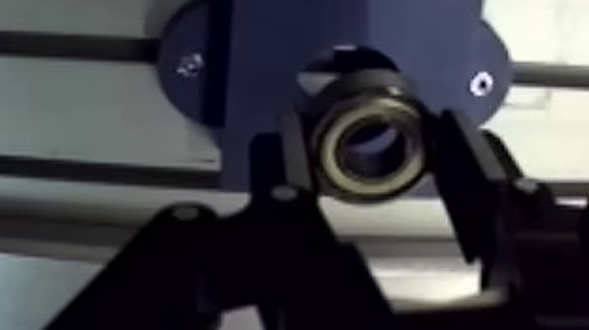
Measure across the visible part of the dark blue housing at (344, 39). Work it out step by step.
Physical span ≈ 10.5 cm
Opposite edges: (163, 91), (483, 1)
Span in pixels = √((483 - 163)² + (91 - 1)²) = 332 px
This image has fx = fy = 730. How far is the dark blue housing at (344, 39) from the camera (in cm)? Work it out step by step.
Depth = focal length · physical span / span in pixels = 730 · 10.5 / 332 = 23.1 cm
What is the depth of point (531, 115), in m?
0.253
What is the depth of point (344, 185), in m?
0.176
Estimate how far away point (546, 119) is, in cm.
25.4
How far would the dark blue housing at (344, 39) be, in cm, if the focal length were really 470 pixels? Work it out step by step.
Depth = focal length · physical span / span in pixels = 470 · 10.5 / 332 = 14.9 cm
